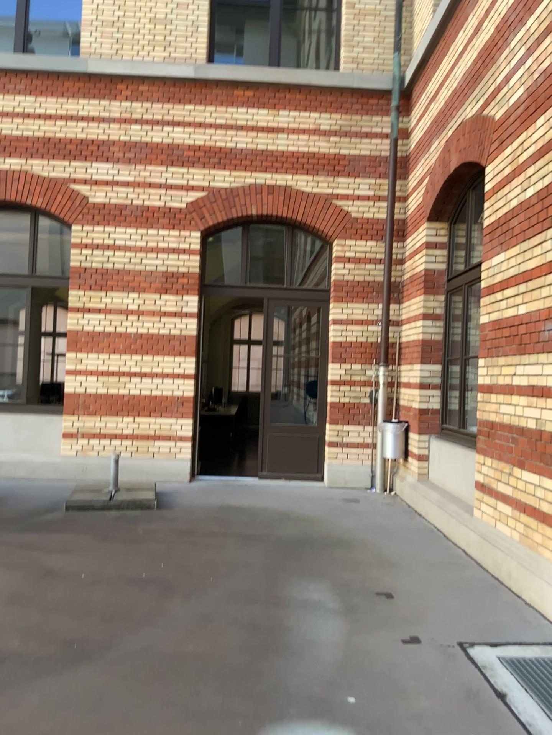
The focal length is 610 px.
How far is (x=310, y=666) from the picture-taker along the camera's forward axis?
2908 millimetres

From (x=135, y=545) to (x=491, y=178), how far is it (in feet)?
12.9

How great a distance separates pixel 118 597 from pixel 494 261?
3551mm

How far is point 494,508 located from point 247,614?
2.10 metres

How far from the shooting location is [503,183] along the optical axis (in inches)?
178

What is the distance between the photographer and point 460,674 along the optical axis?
9.28 ft

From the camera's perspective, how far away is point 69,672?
9.14 ft

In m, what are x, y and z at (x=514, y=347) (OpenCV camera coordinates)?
(1.68, -0.13, 4.31)

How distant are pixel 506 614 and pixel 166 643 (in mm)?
1934

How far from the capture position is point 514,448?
4.23 m

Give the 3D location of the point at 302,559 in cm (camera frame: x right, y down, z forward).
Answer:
(18, 145, 454)

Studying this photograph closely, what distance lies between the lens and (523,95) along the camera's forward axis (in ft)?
14.1

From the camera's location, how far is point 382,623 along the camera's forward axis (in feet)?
11.2

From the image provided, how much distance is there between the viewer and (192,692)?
265 cm

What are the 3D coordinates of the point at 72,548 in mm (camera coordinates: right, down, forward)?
(-1546, 1380, 4594)

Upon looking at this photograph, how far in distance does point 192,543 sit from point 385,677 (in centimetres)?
239

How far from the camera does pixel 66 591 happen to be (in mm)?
3756
